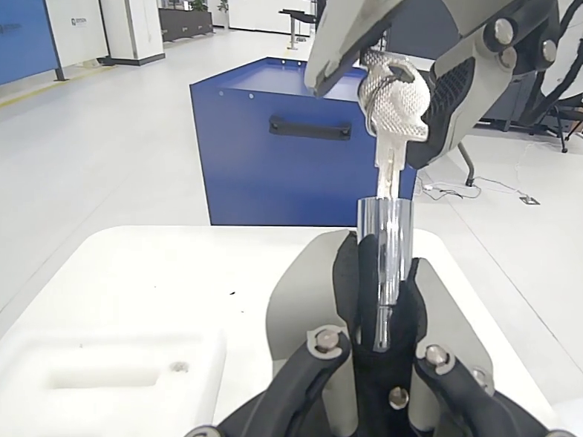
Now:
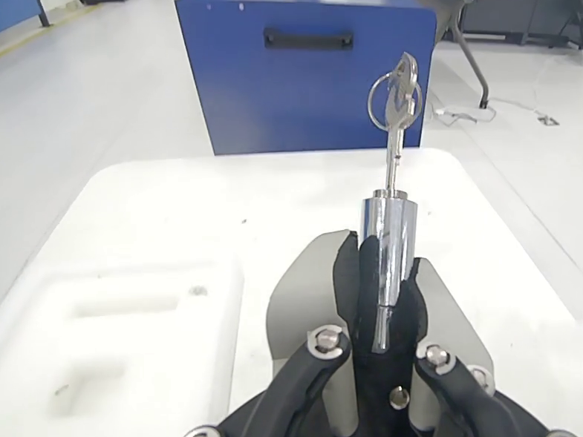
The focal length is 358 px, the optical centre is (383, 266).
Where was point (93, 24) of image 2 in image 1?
[107, 83]
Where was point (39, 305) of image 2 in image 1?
[17, 371]
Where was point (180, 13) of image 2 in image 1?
[193, 97]
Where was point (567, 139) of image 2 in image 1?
[547, 218]
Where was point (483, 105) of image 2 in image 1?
[468, 183]
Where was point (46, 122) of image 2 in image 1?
[47, 170]
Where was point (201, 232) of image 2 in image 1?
[188, 302]
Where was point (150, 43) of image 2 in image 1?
[160, 105]
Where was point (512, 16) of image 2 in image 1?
[497, 105]
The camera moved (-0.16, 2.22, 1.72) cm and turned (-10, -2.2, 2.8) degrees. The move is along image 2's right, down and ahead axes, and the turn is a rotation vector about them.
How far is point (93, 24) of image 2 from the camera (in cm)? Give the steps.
In image 1: (107, 83)
Lens distortion: too large to triangulate
Estimated depth ≈ 366.4 cm
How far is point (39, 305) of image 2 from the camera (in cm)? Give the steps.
In image 1: (17, 371)
Lens distortion: too large to triangulate
Estimated depth ≈ 31.7 cm
